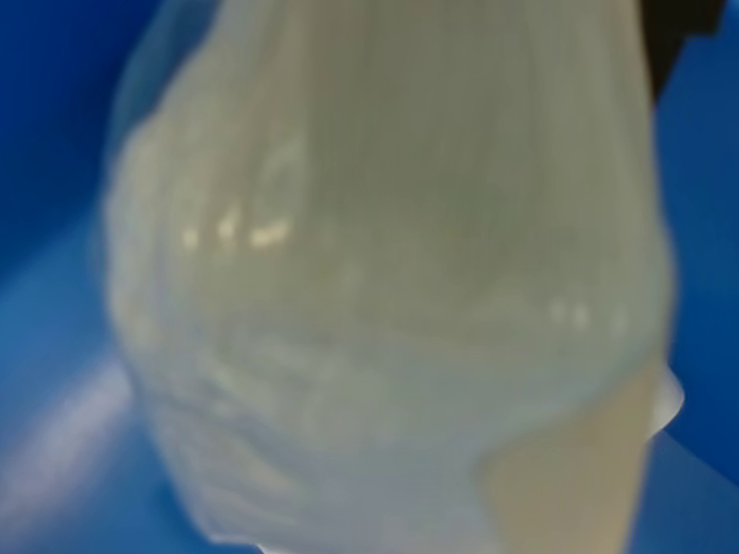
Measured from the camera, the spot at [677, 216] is 0.20 meters away.
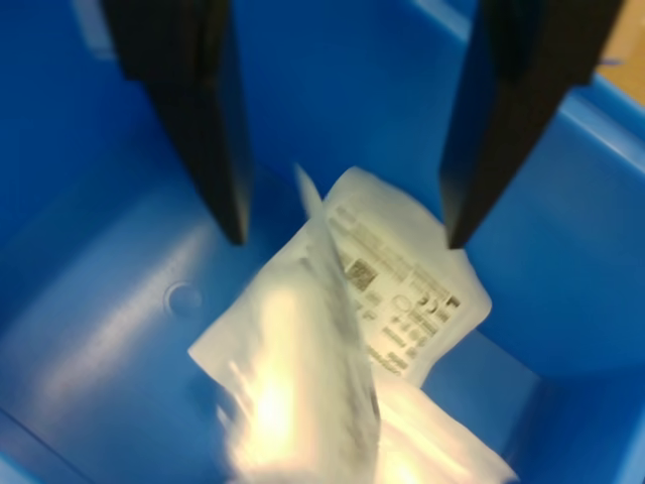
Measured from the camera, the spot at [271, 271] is 0.21 meters away.
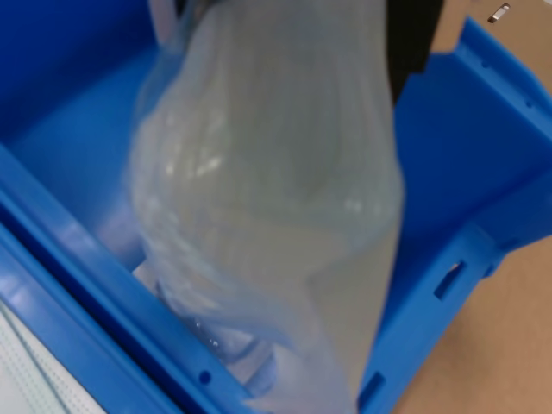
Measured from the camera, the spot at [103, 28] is 0.29 meters away.
